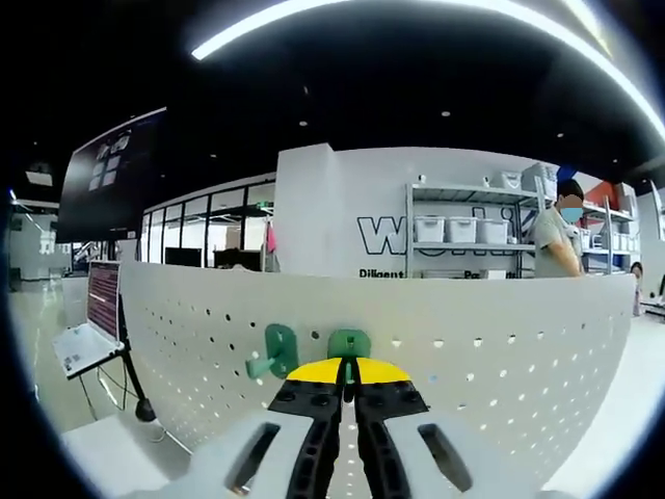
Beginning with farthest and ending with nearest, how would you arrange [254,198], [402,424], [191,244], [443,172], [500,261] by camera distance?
[191,244] → [254,198] → [443,172] → [500,261] → [402,424]

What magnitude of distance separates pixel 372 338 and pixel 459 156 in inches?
116.93

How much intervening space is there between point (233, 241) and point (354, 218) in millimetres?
2427

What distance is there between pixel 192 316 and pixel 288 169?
112.32 inches

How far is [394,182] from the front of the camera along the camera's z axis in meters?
2.540

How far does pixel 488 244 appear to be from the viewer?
1792 millimetres

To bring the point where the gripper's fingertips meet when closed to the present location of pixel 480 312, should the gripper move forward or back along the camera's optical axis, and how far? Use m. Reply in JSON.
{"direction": "back", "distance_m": 0.019}

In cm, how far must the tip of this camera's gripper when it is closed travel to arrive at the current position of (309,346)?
3.6

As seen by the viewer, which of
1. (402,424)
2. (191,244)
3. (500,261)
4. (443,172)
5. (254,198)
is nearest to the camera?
(402,424)

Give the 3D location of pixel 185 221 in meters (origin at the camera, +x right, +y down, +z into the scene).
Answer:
(-3.737, -0.797, 4.129)

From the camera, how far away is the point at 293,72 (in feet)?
5.106

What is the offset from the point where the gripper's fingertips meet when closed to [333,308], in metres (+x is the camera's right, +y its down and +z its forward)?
(-0.018, -0.024, 0.003)

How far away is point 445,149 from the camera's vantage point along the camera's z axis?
2393mm

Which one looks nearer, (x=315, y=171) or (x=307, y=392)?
(x=307, y=392)

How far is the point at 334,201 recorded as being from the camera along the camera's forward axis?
2.642 metres

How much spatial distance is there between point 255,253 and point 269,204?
1.233 metres

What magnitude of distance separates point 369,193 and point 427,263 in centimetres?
108.3

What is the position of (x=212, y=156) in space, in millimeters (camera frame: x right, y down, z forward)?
(-2183, -1640, 2878)

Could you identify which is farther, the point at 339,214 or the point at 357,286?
the point at 339,214

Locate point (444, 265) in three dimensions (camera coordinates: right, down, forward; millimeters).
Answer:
(1128, 110, 2327)

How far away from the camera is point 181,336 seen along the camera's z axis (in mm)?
173

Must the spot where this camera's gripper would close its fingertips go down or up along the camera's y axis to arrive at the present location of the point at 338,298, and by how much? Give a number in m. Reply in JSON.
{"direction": "up", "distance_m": 0.030}

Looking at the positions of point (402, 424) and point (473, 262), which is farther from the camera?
point (473, 262)

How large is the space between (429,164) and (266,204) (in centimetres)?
260.7

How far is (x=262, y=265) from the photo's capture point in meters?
2.534

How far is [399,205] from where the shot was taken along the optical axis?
2.522 metres

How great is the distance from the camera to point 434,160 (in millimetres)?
2423
